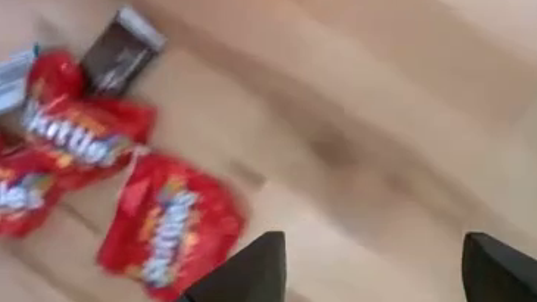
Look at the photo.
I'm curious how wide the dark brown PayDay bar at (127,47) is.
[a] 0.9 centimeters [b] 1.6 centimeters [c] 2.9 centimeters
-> [c] 2.9 centimeters
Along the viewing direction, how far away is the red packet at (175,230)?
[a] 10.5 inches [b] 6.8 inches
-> [a] 10.5 inches
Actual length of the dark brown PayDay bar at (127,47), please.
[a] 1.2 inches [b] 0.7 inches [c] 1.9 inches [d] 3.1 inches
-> [c] 1.9 inches
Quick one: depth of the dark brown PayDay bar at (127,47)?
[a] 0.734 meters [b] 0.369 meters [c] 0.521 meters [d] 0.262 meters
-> [d] 0.262 meters
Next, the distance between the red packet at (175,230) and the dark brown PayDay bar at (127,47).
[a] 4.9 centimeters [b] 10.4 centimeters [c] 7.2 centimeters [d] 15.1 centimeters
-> [b] 10.4 centimeters
